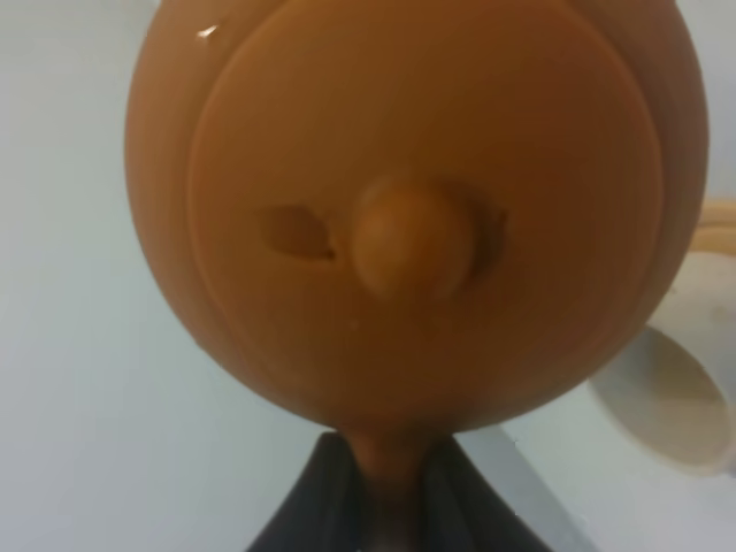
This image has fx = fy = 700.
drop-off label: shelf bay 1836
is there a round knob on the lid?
Yes, there's a round knob near the middle of the lid.
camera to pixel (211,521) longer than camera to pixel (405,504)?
yes
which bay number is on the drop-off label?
bay 1836
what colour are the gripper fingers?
They're black or very dark grey.
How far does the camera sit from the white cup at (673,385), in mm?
roughly 194 millimeters
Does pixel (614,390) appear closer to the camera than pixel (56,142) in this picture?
yes
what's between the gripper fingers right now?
A narrow part sticking out from the big round brown pot is between the fingers.
